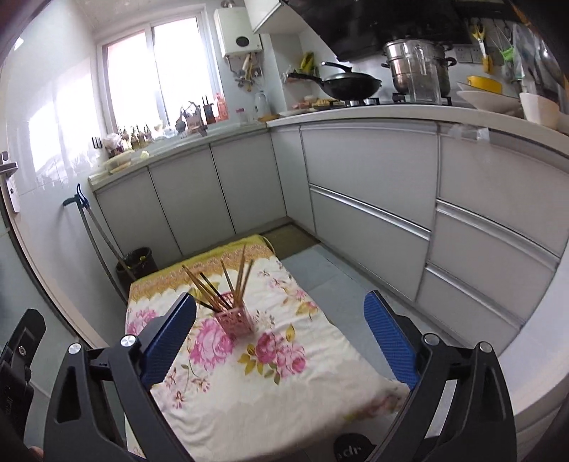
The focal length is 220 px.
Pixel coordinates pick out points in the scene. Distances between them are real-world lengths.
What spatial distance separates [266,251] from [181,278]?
0.35m

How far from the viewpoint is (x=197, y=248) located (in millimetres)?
1423

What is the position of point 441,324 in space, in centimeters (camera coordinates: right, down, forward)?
(60.1, 33.5, 60.5)

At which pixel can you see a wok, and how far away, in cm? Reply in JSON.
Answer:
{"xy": [350, 86], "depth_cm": 83.4}

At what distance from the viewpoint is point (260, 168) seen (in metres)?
1.41

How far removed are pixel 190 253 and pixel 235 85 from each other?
145.3 cm

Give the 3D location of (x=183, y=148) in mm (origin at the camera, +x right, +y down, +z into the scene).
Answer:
(-571, -510, 1130)

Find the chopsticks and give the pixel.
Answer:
(213, 288)

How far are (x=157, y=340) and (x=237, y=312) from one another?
43.0cm

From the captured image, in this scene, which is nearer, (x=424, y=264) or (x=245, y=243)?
(x=424, y=264)

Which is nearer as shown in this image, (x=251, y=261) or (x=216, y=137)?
(x=251, y=261)

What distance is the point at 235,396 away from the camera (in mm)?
366

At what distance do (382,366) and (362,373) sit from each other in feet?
1.23

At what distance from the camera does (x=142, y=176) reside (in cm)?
109.0

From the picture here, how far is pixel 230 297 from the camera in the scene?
540mm

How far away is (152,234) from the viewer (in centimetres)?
124.3

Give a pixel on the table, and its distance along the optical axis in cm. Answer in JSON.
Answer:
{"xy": [285, 409], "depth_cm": 32.8}

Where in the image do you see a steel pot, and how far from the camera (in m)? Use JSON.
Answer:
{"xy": [398, 64], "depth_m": 0.539}

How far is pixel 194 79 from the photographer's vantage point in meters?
1.49

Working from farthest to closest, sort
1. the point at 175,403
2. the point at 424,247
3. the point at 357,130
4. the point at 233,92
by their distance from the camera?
1. the point at 233,92
2. the point at 357,130
3. the point at 424,247
4. the point at 175,403

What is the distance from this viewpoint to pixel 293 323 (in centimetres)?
52.1
